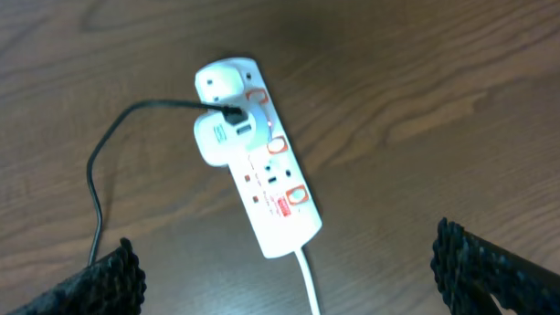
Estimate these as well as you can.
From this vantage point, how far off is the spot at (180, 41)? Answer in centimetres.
34.4

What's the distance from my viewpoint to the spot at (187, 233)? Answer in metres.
0.320

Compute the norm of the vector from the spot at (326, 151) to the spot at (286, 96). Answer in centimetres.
7.6

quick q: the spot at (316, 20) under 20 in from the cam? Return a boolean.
true

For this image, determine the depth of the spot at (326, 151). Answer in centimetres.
32.7

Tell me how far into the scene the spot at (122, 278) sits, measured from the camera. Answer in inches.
3.4

